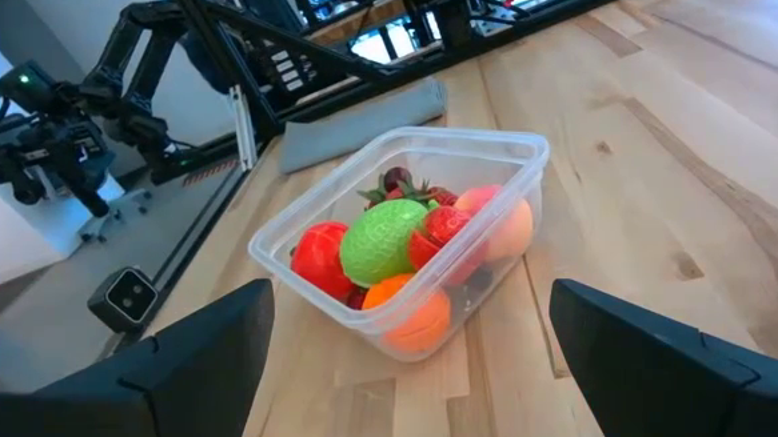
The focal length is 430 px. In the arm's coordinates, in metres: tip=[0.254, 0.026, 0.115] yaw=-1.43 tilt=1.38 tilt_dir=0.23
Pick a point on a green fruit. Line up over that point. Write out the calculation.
Green fruit: at (372, 253)
Where the gripper would land: below the picture
Error right in the picture ≈ -0.052 m
Error up in the picture ≈ 0.140 m
Picture right, in the arm's axes = (cos(yaw), sin(yaw)) = (cos(-1.43), sin(-1.43)) = (0.140, -0.990)
Picture up, in the arm's axes = (-sin(yaw), cos(yaw)) = (0.990, 0.140)
Move = error right × picture right + error up × picture up = -0.052 × (0.140, -0.990) + 0.140 × (0.990, 0.140) = (0.131, 0.071) m
Target = tip + move = (0.254, 0.026) + (0.131, 0.071) = (0.385, 0.097) m
Distance to move = √(0.131² + 0.071²) = 0.149 m
Lined up before moving (within 0.02 m)? 0.149 ≥ 0.02, so no
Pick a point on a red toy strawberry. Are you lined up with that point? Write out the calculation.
Red toy strawberry: at (315, 264)
Where the gripper would land: below the picture
Error right in the picture ≈ -0.098 m
Error up in the picture ≈ 0.157 m
Picture right, in the arm's axes = (cos(yaw), sin(yaw)) = (cos(-1.43), sin(-1.43)) = (0.140, -0.990)
Picture up, in the arm's axes = (-sin(yaw), cos(yaw)) = (0.990, 0.140)
Move = error right × picture right + error up × picture up = -0.098 × (0.140, -0.990) + 0.157 × (0.990, 0.140) = (0.142, 0.119) m
Target = tip + move = (0.254, 0.026) + (0.142, 0.119) = (0.396, 0.145) m
Distance to move = √(0.142² + 0.119²) = 0.185 m
Lined up (within 0.02 m)? 0.185 ≥ 0.02, so no
